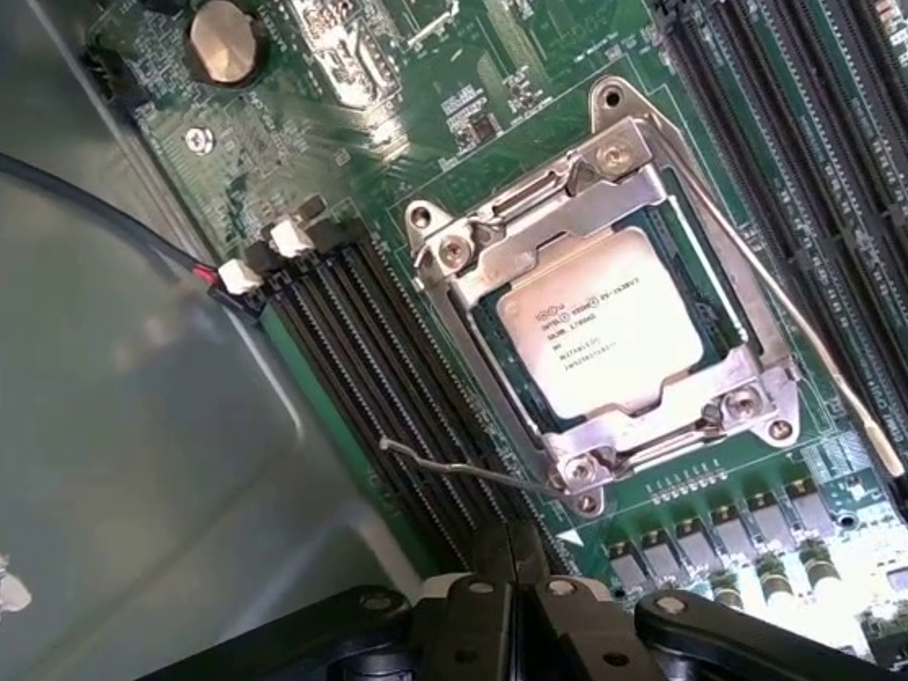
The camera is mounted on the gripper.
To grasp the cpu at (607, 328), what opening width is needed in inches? 1.7 in.
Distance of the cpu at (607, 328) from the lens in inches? 6.5 in.
